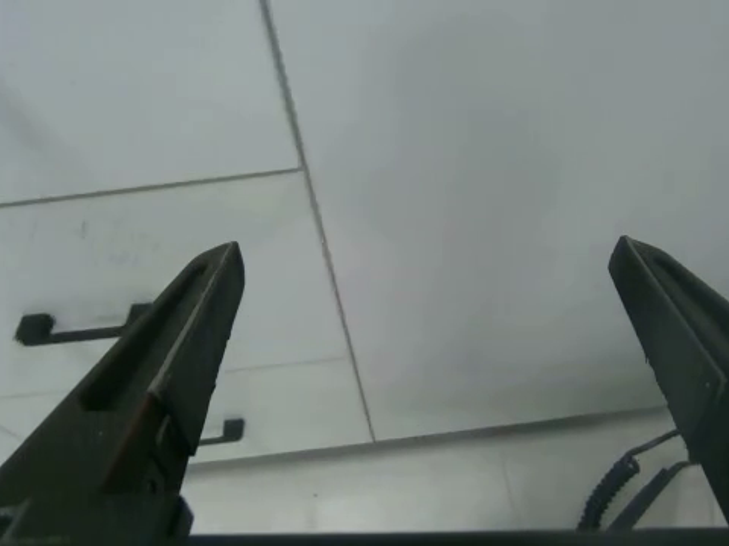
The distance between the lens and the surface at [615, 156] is 29.6 centimetres.
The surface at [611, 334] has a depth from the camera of 46.7 centimetres.
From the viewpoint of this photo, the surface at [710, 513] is 62.1 centimetres away.
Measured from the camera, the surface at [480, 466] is 68.8 centimetres away.
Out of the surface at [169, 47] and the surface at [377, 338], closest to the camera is the surface at [169, 47].
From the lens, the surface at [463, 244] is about 34.5 centimetres away.
